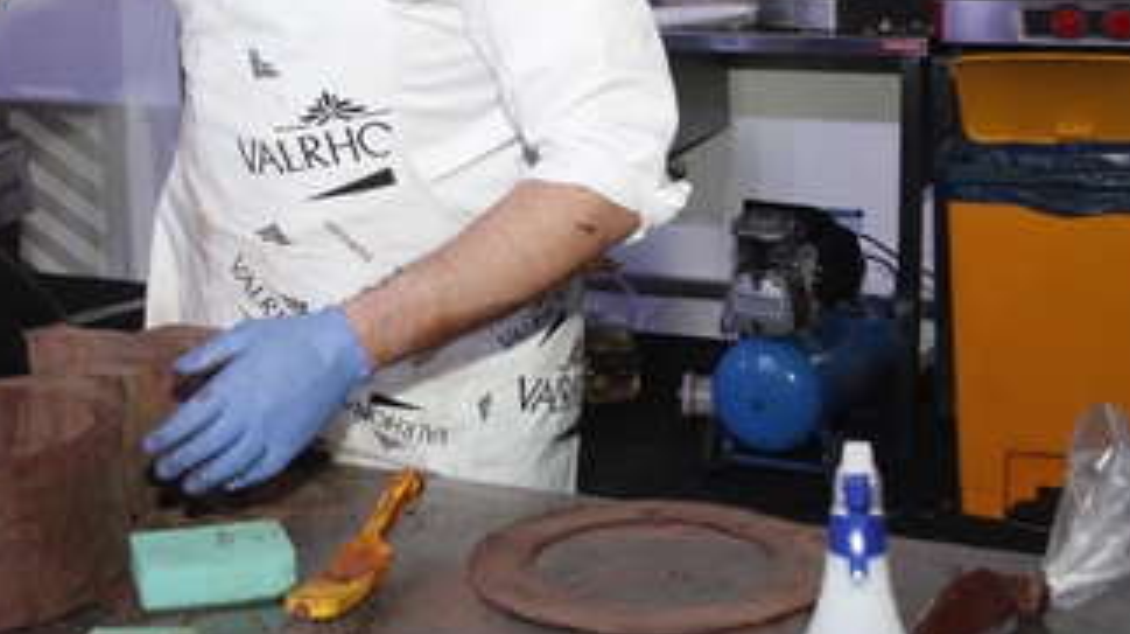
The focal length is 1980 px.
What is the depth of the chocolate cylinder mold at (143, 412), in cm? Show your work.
Edges: (138, 331), (138, 524)
Real size ≈ 16.2 cm
Size in the image = 524 - 331 = 193 px
Depth = focal length × real size / size in the image = 1980 × 16.2 / 193 = 166.2 cm
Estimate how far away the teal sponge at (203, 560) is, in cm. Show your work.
Edges: (131, 573), (297, 559)
Real size ≈ 12.4 cm
Size in the image = √((297 - 131)² + (573 - 559)²) = 167 px
Depth = focal length × real size / size in the image = 1980 × 12.4 / 167 = 147.0 cm
